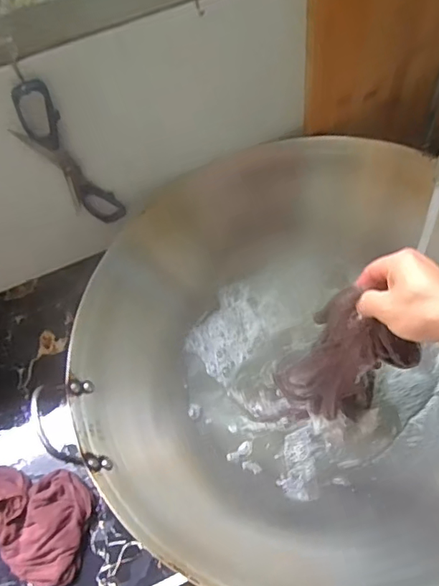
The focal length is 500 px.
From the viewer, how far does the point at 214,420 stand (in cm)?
66.5

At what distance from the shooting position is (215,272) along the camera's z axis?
0.74m

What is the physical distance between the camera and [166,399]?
0.66 m

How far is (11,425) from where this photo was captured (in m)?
0.74

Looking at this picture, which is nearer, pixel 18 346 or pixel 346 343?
pixel 346 343

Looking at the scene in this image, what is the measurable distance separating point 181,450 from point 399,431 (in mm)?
291

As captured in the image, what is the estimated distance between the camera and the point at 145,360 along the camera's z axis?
66.9 cm

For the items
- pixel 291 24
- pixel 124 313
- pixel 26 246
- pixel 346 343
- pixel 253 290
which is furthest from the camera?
pixel 26 246

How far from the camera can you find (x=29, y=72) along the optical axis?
1.677ft

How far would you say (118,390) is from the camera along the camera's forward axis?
2.057 feet

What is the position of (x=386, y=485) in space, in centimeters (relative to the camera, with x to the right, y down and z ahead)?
(21.0, 24.2, 58.1)

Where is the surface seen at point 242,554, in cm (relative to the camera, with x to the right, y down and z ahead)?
(2.4, 29.1, 51.9)

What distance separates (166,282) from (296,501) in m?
0.34

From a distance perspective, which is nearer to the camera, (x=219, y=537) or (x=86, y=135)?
(x=219, y=537)

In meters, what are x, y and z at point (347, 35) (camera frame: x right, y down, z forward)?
(0.147, -0.284, 0.605)

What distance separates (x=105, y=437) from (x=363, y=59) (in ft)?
1.78

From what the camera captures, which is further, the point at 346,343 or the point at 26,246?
the point at 26,246

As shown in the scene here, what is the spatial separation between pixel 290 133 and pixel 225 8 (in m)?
0.20

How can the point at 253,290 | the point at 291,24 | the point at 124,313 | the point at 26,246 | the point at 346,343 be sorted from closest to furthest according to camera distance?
the point at 346,343
the point at 291,24
the point at 124,313
the point at 253,290
the point at 26,246

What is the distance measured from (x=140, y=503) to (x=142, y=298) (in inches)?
10.67

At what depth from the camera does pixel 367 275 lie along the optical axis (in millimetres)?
471

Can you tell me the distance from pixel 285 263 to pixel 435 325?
1.234 feet

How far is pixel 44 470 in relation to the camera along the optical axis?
705mm
